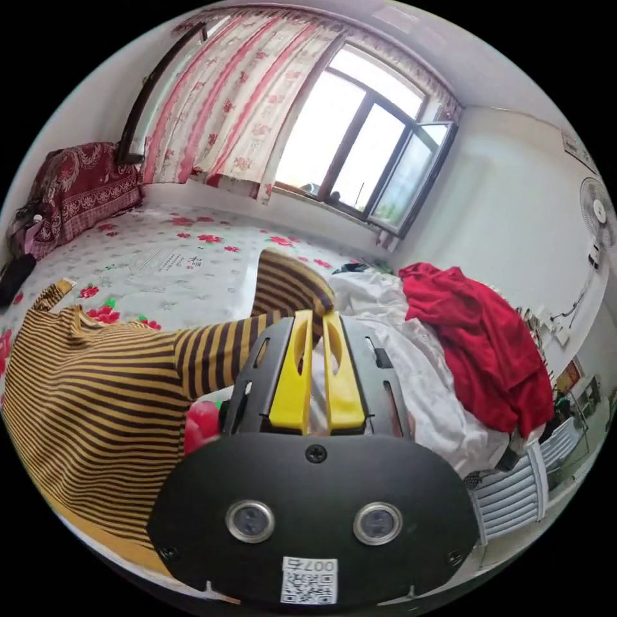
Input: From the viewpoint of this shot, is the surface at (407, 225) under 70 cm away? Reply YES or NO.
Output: NO
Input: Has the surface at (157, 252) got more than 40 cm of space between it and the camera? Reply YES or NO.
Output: YES
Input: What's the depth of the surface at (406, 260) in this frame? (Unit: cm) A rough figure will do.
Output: 172 cm
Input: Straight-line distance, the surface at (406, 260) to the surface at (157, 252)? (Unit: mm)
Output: 2063 mm
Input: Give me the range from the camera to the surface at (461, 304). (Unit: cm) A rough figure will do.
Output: 24 cm
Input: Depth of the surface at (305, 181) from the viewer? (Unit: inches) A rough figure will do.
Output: 57 in
